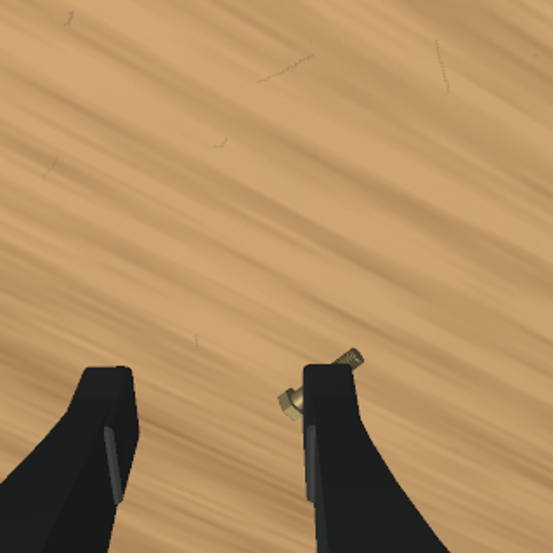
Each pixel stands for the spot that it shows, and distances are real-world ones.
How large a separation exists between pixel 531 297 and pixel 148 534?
5.22 inches

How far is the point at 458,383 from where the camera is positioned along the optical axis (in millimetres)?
192

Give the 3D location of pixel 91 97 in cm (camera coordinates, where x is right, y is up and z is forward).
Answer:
(-4.1, 4.0, 15.7)

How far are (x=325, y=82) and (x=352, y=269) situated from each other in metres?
0.05

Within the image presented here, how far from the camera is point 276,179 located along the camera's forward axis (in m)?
0.17

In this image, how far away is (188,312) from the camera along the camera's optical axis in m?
0.18

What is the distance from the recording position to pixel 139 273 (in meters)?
0.18

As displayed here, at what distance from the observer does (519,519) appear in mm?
214

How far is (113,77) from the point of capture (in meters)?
0.15

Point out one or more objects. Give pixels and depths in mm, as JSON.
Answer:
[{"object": "bolt", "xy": [295, 396], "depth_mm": 188}]

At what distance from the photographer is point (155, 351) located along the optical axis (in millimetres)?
188

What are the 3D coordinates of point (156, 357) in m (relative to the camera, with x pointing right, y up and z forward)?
(-0.032, -0.021, 0.189)

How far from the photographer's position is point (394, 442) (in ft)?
0.66
